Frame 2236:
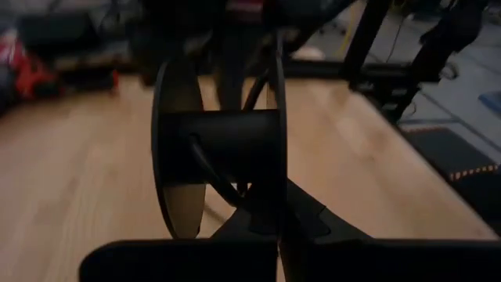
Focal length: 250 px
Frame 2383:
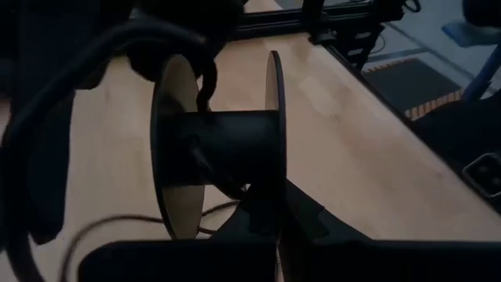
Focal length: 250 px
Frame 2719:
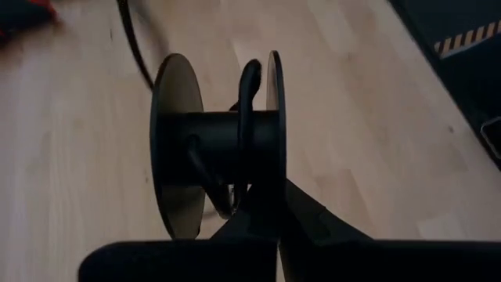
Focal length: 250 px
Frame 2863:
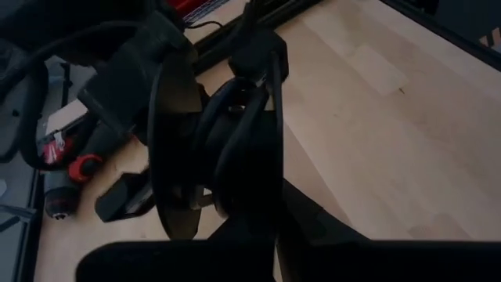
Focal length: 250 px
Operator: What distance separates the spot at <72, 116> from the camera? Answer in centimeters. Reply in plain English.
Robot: The depth of the spot at <72, 116> is 59.4 centimeters.
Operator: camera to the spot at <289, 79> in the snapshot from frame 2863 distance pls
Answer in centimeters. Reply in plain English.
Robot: By my estimate, the spot at <289, 79> in the snapshot from frame 2863 is 41.7 centimeters from the camera.
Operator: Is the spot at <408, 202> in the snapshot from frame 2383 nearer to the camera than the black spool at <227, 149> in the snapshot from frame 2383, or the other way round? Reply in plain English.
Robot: Between the black spool at <227, 149> in the snapshot from frame 2383 and the spot at <408, 202> in the snapshot from frame 2383, the lens is nearest to the black spool at <227, 149> in the snapshot from frame 2383.
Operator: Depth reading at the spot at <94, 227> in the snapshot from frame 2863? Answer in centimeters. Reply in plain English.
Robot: Relative to the camera, the spot at <94, 227> in the snapshot from frame 2863 sits at a depth of 41.5 centimeters.
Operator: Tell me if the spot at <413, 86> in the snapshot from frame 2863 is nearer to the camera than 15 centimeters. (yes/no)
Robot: No
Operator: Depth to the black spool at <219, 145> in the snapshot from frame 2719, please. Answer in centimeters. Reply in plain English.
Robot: Seen from the camera, the black spool at <219, 145> in the snapshot from frame 2719 lies at a depth of 10.0 centimeters.
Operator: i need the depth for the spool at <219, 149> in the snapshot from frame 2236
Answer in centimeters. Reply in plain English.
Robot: The depth at the spool at <219, 149> in the snapshot from frame 2236 is 10.5 centimeters.
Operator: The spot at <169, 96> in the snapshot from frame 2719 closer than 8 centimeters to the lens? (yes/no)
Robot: No
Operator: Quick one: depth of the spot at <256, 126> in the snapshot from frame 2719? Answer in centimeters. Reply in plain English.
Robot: The camera sees the spot at <256, 126> in the snapshot from frame 2719 at a depth of 10.2 centimeters.
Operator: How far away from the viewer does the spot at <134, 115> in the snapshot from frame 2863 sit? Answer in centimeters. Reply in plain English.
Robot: The camera's distance to the spot at <134, 115> in the snapshot from frame 2863 comes out to 14.9 centimeters.
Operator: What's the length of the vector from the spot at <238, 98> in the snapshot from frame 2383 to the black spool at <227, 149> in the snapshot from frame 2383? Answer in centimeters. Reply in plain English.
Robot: Measured in 3D, the distance from the spot at <238, 98> in the snapshot from frame 2383 to the black spool at <227, 149> in the snapshot from frame 2383 is 30.8 centimeters.
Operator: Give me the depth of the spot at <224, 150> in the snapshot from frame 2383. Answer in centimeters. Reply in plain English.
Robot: The spot at <224, 150> in the snapshot from frame 2383 has a depth from the camera of 10.3 centimeters.
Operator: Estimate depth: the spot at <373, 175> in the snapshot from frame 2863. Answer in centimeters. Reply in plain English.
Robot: The photo places the spot at <373, 175> in the snapshot from frame 2863 at a depth of 29.8 centimeters.
